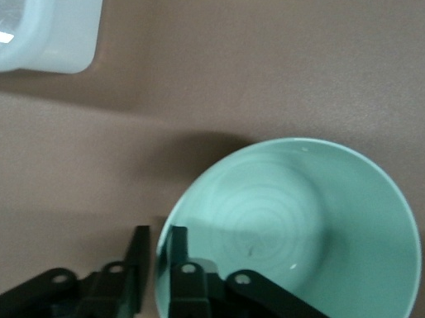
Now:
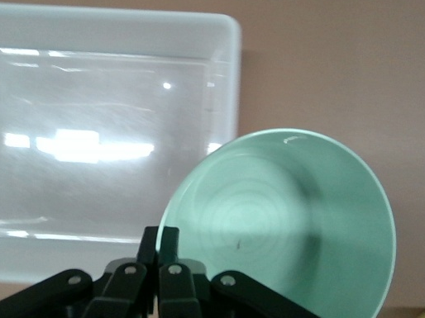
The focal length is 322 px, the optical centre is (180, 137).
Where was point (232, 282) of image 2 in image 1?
on the gripper
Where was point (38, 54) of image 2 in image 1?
out of view
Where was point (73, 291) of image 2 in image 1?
on the gripper
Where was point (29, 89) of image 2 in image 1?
out of view
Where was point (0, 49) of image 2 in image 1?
out of view
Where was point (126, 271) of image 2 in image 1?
on the gripper
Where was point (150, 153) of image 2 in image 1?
out of view
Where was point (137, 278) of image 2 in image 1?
on the gripper
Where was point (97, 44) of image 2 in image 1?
out of view
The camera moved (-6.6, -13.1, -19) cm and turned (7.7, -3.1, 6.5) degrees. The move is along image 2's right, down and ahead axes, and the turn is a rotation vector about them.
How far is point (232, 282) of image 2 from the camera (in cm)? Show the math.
Same point in image 1: it moves with the camera, so can't triangulate
Estimated depth ≈ 10.8 cm
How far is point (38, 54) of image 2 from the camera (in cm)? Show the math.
Same point in image 1: out of view, so can't triangulate
Estimated depth ≈ 37.4 cm
